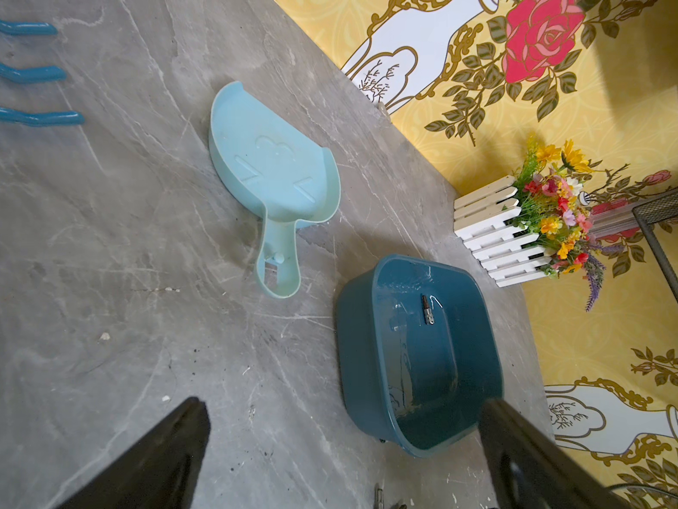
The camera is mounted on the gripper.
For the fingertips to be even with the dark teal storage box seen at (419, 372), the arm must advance 20.0 centimetres.
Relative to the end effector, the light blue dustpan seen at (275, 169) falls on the left.
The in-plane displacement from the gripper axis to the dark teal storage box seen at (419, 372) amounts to 10.2 centimetres to the right and 20.7 centimetres down.
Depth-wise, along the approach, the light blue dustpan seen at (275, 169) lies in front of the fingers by 24.1 centimetres.
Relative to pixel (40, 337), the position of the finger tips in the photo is lower.
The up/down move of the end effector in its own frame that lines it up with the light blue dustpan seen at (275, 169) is 2.3 centimetres up.
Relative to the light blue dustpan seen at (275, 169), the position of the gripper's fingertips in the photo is lower.
